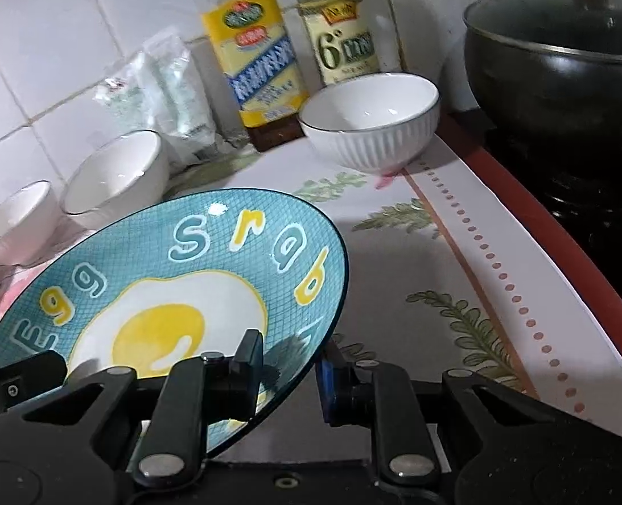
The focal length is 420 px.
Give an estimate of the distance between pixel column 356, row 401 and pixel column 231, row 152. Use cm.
about 40.3 cm
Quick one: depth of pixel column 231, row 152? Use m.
about 0.456 m
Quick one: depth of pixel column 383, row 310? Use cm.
about 24.7 cm
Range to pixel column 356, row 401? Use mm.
about 94 mm
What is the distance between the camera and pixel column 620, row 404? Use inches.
about 6.2 in
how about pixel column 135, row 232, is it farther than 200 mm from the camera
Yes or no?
yes
